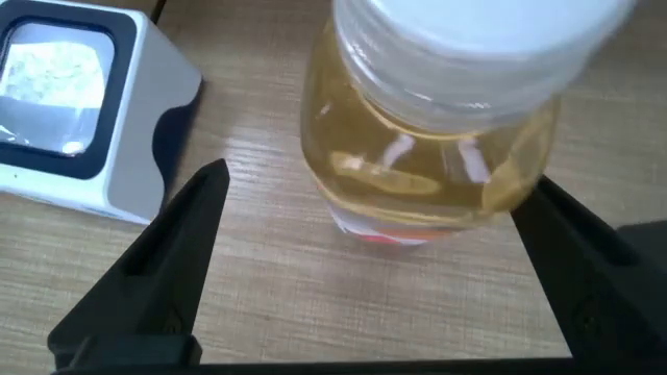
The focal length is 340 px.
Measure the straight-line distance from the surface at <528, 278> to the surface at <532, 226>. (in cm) Around 13.0 centimetres.
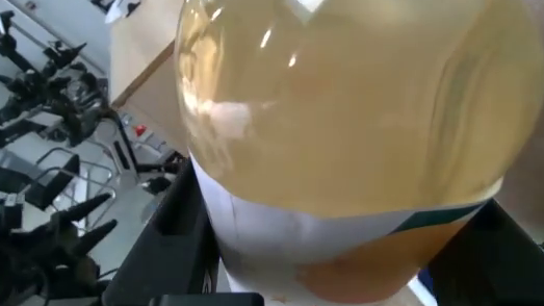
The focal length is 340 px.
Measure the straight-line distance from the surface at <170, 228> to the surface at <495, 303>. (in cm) Around 7.2 centimetres.
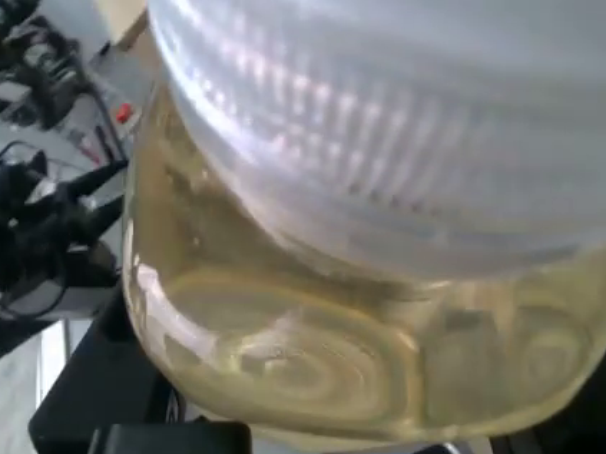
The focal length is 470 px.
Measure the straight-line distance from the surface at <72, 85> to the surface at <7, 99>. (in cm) Around 53.3 centimetres.
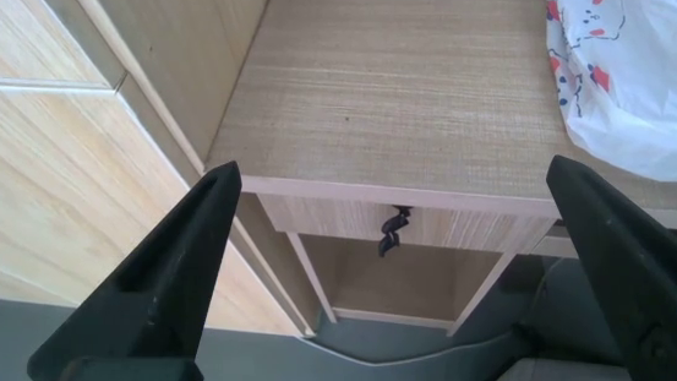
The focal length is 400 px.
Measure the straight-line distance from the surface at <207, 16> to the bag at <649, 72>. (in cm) Around 33.5 centimetres.
